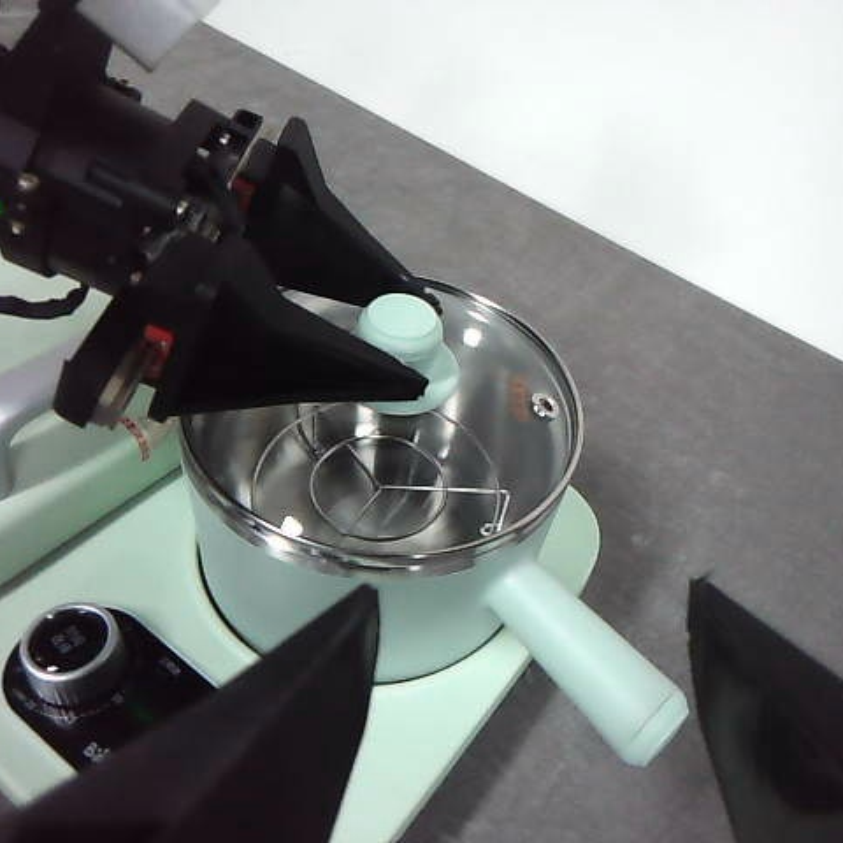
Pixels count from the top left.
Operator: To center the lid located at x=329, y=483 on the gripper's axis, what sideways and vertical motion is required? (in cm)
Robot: left: 9.0, down: 8.2
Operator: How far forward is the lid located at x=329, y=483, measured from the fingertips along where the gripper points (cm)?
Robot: 21.3
